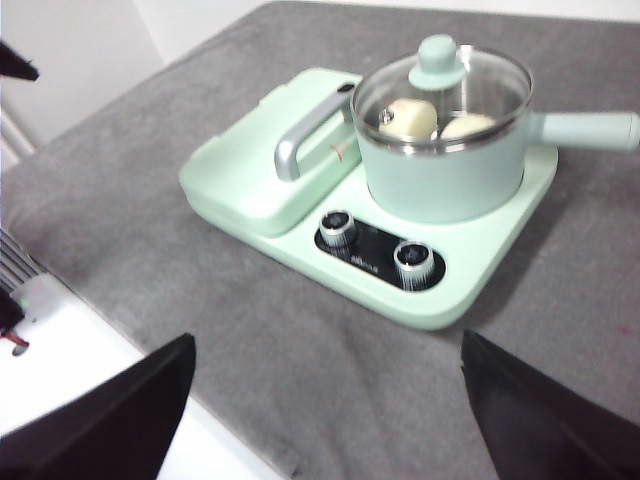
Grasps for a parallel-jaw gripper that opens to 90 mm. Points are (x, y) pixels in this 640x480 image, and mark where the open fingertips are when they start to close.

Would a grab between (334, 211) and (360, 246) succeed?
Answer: Yes

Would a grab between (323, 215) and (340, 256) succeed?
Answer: Yes

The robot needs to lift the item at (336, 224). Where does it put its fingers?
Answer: [[326, 262], [332, 207]]

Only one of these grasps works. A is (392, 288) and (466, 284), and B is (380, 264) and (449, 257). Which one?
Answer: B

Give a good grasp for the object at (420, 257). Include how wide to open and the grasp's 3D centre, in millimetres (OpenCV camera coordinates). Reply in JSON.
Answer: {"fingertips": [[383, 270], [447, 263]], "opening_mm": 53, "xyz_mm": [74, 24, 385]}

